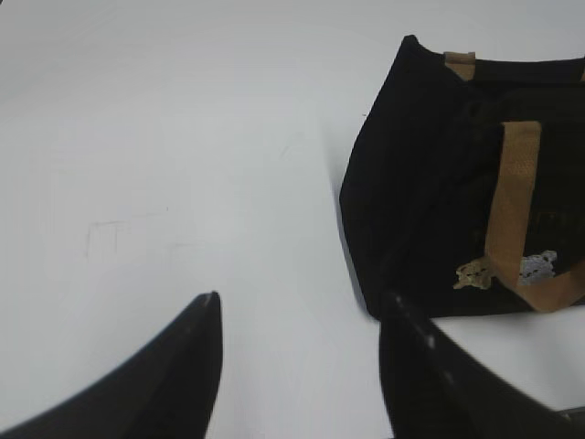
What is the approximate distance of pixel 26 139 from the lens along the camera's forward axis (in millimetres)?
505

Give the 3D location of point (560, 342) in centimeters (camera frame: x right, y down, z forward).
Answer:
(22.6, 11.6, 38.6)

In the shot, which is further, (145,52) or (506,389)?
(145,52)

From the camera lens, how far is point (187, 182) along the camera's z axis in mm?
478

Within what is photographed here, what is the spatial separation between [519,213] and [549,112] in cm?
6.6

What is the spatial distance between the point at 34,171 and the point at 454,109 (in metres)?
0.422

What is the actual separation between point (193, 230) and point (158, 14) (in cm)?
42.5

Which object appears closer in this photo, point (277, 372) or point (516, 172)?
point (516, 172)

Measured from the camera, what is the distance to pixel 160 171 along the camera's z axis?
486 millimetres

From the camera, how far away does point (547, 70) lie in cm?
30.9

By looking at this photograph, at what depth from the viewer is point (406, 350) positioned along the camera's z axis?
9.7cm

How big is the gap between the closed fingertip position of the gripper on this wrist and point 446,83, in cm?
22.1

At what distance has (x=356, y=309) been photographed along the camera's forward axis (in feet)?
1.295

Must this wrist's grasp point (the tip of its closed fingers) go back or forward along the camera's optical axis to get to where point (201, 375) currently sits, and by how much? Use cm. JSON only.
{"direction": "back", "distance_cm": 2.3}

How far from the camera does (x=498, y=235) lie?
30.8cm

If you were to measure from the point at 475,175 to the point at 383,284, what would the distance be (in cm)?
11.9

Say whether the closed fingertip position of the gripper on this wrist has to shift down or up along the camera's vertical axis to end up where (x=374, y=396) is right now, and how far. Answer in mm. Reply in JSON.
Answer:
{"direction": "down", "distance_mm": 114}

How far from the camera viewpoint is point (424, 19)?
28.36 inches

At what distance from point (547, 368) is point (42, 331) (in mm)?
411

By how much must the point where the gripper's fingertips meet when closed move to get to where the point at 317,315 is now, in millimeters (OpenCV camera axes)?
(17, 62, 269)

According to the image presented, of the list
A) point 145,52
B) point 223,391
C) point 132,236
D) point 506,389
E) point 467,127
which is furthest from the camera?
point 145,52

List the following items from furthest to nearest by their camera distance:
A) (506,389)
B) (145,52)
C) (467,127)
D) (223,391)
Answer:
(145,52)
(223,391)
(467,127)
(506,389)

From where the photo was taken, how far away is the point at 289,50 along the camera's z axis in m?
0.650

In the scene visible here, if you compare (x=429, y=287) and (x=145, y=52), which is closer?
(x=429, y=287)

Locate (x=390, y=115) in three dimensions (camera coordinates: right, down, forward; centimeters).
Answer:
(7.3, -6.9, 34.2)

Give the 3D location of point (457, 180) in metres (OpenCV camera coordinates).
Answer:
(0.103, -0.017, 0.286)

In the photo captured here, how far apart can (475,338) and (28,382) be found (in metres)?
0.357
